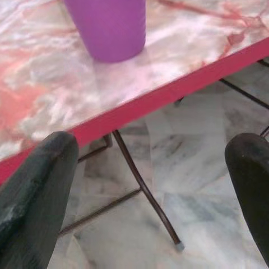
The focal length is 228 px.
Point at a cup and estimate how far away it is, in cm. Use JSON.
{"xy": [106, 27], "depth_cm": 17.7}
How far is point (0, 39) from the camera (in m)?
0.31
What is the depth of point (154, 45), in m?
0.22
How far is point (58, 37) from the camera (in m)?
0.28
